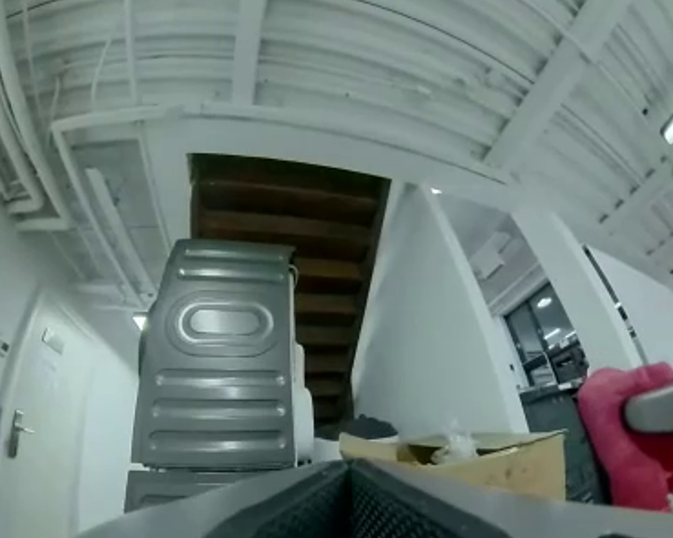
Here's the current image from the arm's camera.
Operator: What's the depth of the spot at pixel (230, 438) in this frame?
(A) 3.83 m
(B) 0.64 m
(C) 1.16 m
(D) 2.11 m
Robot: B
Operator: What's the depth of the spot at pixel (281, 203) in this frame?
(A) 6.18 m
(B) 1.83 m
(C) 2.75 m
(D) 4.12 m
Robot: B
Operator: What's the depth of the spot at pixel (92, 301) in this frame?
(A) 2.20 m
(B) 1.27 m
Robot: A
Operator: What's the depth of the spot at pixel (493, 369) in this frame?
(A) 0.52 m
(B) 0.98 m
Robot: B
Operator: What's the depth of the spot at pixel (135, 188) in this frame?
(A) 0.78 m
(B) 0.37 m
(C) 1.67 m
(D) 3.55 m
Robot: C
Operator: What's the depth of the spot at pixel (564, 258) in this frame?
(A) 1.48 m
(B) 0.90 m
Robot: A
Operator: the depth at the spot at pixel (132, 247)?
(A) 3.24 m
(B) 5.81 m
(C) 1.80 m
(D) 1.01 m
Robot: C
